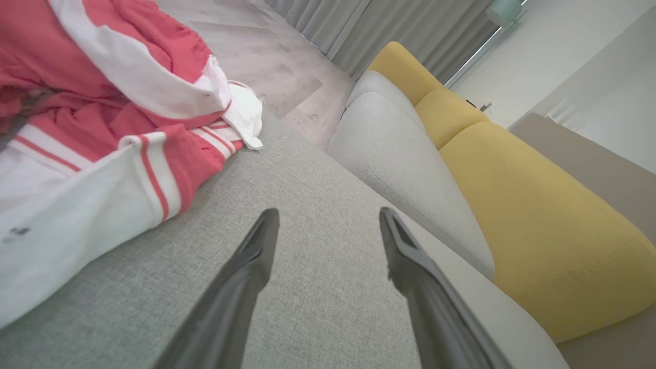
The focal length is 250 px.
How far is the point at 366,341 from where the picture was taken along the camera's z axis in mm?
201

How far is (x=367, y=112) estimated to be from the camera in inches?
41.02

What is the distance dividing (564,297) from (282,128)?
2.842ft

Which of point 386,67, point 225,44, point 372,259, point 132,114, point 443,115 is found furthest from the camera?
point 386,67

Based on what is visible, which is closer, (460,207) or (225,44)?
(460,207)

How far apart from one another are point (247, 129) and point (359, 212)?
0.558 ft

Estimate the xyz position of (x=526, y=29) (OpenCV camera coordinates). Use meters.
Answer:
(1.918, -1.614, 2.312)

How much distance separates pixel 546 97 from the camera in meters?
1.533

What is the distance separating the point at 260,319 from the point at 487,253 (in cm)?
80.8

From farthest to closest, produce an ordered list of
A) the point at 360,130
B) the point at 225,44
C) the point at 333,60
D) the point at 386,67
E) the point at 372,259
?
the point at 333,60 → the point at 386,67 → the point at 225,44 → the point at 360,130 → the point at 372,259

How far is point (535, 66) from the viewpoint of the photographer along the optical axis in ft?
5.989

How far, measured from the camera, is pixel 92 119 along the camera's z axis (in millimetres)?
149

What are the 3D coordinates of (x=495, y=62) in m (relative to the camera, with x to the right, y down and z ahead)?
(1.673, -1.338, 2.436)

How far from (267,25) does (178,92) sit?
2.700 metres

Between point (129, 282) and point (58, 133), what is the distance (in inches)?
3.89

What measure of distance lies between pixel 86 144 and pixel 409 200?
2.008 feet

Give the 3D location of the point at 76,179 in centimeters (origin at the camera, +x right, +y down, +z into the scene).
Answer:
(-11.0, -0.7, 10.4)

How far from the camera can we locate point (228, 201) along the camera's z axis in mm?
207

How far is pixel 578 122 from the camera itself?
151.0cm

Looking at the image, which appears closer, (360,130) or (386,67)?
(360,130)

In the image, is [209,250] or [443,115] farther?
[443,115]

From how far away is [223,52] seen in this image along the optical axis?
1.337m

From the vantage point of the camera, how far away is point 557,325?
720mm
